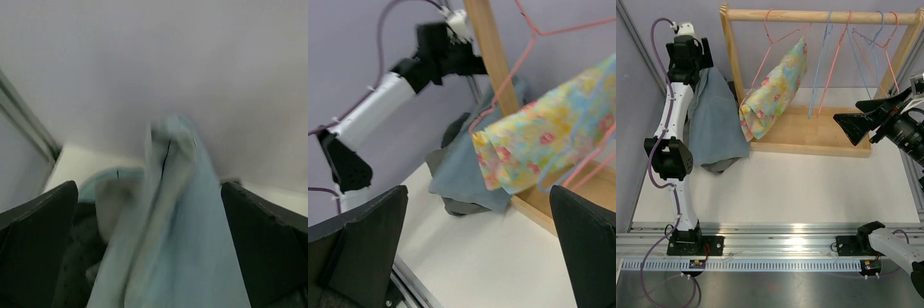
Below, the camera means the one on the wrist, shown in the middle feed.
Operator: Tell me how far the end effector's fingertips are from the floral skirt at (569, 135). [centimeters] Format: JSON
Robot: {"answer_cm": 41}
